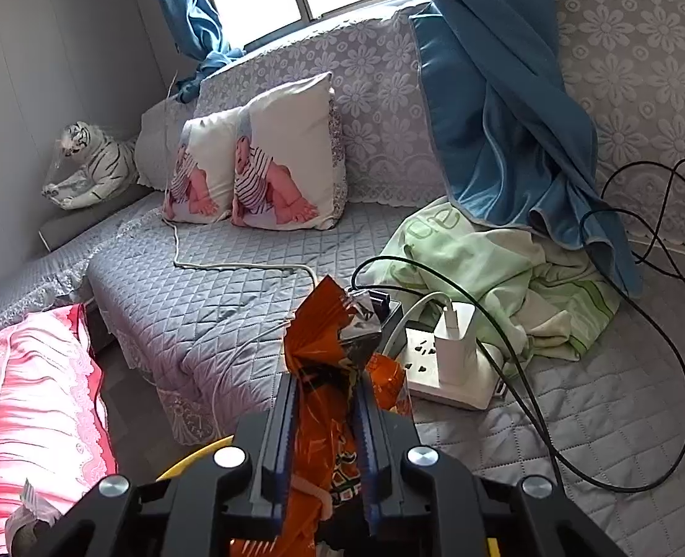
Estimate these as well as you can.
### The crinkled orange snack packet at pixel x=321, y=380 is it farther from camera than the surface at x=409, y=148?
no

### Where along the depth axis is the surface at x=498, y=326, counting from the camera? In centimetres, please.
From the viewpoint of this photo, the surface at x=498, y=326 is 37.8 centimetres away.

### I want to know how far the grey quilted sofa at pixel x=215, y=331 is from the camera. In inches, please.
Measured from the camera, the grey quilted sofa at pixel x=215, y=331 is 22.9 inches away.

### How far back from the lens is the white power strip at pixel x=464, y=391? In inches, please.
The depth of the white power strip at pixel x=464, y=391 is 13.6 inches.

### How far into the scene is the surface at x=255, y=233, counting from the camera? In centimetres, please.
The distance between the lens and the surface at x=255, y=233 is 94.8 centimetres.

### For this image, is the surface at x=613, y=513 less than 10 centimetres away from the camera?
no

